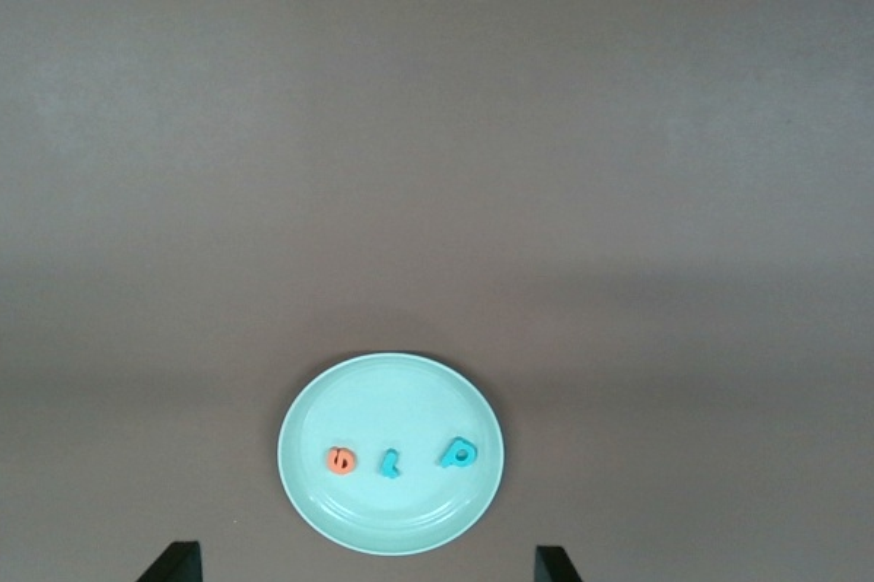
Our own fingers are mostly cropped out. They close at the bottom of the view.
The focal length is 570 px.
Along the approach direction, how far must the gripper still advance to reach the green plate near <378, 410> in inches?

13.3 in

